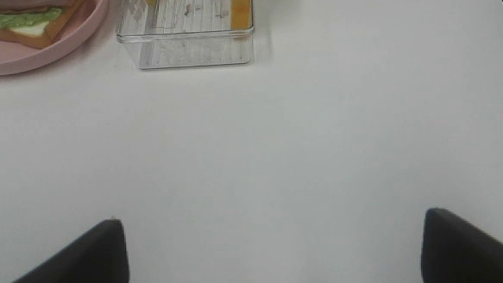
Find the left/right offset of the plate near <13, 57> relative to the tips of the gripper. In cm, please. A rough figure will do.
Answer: Left: 26 centimetres.
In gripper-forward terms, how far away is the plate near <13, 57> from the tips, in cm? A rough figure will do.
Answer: Roughly 35 centimetres.
